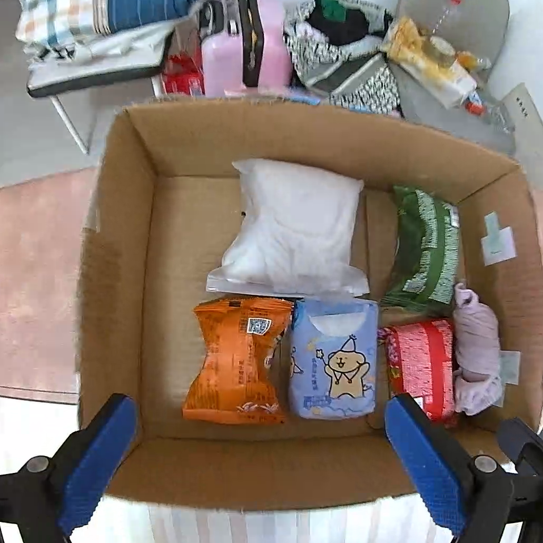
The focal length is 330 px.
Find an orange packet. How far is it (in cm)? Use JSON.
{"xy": [238, 361], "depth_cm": 22.7}
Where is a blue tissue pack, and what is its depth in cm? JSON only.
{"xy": [334, 361], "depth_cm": 24.5}
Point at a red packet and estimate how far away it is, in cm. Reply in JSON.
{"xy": [423, 366], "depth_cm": 24.3}
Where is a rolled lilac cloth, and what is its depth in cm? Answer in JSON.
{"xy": [475, 356], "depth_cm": 23.1}
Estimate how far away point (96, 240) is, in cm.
17.4
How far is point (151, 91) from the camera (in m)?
1.05
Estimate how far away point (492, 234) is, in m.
0.25
